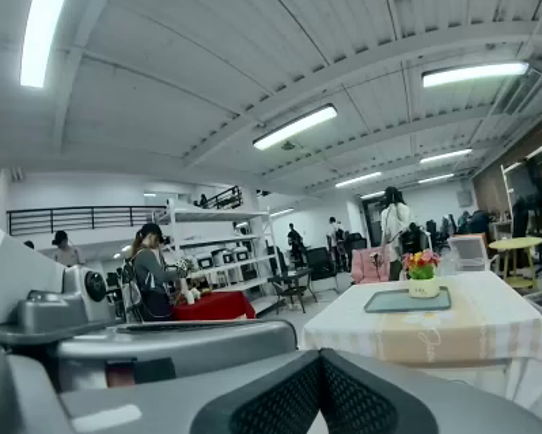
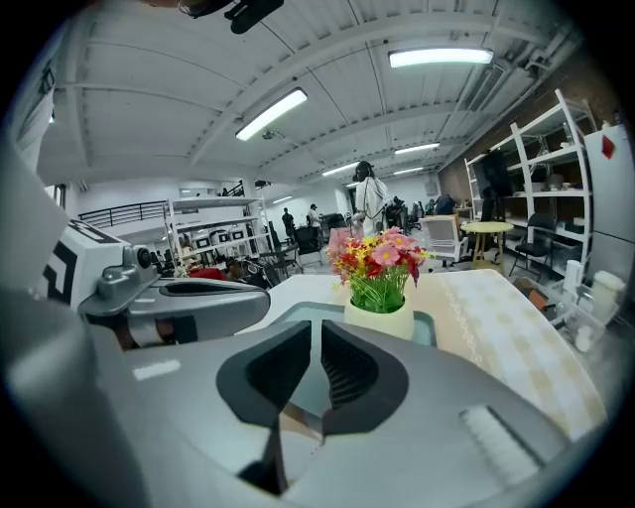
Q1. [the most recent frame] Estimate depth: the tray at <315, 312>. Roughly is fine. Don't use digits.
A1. Thirty-eight centimetres

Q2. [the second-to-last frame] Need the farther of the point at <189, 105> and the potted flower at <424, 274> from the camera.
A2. The point at <189, 105>

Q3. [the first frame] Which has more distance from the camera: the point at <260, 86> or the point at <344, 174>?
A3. The point at <344, 174>

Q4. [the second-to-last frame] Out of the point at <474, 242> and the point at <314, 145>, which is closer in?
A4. The point at <474, 242>

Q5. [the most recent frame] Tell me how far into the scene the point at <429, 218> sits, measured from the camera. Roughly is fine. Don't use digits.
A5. One hundred fifty-three centimetres

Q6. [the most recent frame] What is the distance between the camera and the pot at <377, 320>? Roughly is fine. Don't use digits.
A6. Twenty-one centimetres

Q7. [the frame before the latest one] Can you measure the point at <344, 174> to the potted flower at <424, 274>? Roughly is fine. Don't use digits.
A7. Four hundred ninety-nine centimetres

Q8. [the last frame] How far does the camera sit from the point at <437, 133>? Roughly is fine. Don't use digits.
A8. Two hundred seventy-seven centimetres

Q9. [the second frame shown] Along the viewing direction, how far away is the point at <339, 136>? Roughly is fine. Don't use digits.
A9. Two hundred sixty-nine centimetres

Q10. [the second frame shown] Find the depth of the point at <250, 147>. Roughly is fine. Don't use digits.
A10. Two hundred sixty-six centimetres

